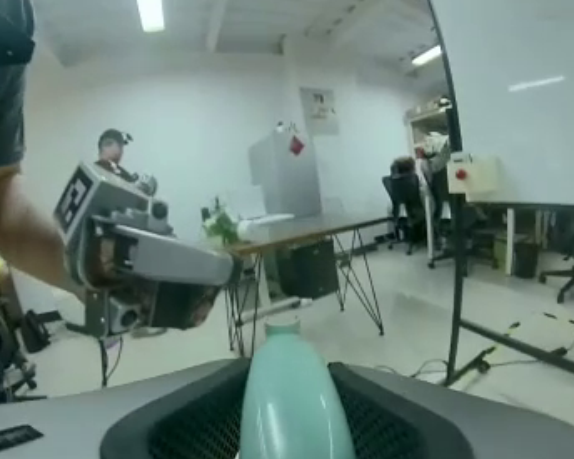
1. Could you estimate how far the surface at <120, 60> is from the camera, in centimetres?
The depth is 274.3 centimetres.
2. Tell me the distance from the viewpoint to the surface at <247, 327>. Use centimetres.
It's roughly 221.1 centimetres from the lens.
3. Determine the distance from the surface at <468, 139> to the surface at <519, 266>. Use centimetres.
Roughly 226.6 centimetres in a straight line.
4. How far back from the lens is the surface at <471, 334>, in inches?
The depth is 58.3 inches.
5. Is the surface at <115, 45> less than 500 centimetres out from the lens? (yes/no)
yes
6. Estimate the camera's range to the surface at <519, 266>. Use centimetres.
Close to 205.3 centimetres.
